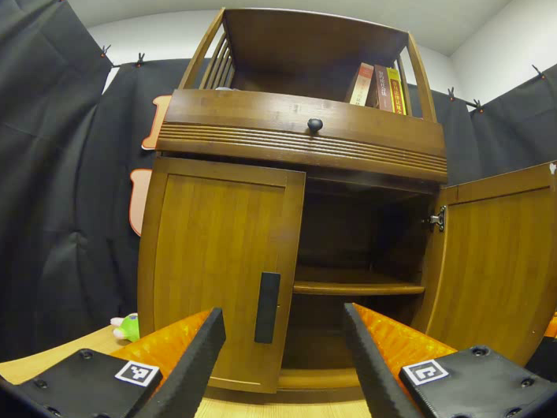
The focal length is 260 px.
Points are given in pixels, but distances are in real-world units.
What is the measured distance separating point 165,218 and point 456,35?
8.658 ft

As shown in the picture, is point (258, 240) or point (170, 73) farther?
point (170, 73)

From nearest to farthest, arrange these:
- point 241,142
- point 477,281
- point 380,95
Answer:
point 477,281 < point 241,142 < point 380,95

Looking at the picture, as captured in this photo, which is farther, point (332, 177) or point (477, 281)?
point (332, 177)

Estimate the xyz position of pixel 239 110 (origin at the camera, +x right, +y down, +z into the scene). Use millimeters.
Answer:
(-74, -212, 442)

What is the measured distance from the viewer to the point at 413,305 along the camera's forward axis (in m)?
0.454

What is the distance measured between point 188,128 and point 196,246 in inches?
9.69

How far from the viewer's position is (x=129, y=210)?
3.137ft

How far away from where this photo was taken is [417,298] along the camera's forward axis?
0.444 m

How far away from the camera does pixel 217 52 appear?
61.7 centimetres

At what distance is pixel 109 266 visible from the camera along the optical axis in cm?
96.5

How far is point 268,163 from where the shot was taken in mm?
443

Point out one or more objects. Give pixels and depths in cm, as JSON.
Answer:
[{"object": "small green toy", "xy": [124, 326], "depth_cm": 59.1}, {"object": "shoe cabinet", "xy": [302, 136], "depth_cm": 43.5}]

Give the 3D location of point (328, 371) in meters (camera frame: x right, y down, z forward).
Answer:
(0.121, 0.463, 0.501)

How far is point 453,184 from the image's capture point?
0.928 metres

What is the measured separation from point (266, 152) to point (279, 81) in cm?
66.2

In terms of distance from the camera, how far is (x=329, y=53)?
73.4cm

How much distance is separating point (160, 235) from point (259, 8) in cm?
79.4
